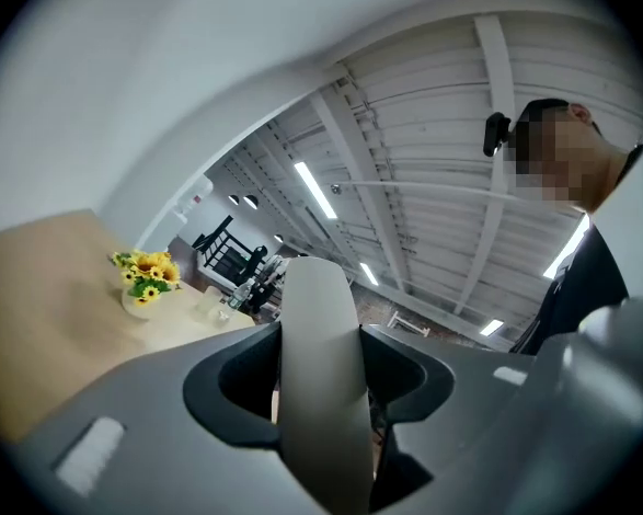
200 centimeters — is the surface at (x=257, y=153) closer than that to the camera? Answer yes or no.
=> no
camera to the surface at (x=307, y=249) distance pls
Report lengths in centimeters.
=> 579.8 centimeters
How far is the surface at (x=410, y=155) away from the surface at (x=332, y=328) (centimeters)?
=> 219.5 centimeters
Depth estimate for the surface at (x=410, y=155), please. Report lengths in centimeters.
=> 159.1 centimeters
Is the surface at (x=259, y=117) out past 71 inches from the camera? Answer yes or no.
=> no
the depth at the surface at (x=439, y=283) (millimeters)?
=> 3405 millimeters
